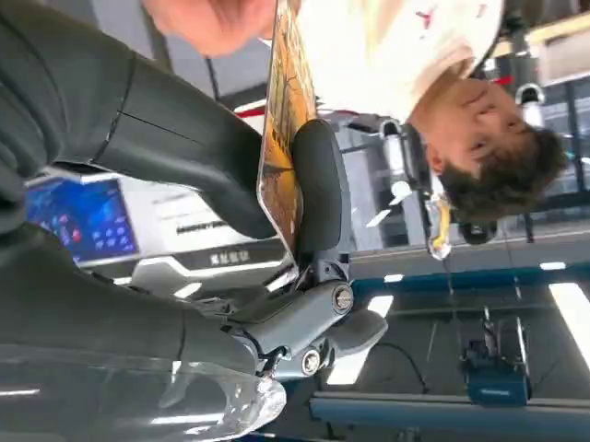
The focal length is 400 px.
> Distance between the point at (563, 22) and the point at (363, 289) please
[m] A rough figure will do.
2.8m.
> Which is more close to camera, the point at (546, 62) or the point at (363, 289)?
The point at (546, 62).
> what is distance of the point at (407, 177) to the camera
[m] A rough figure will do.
1.9m.
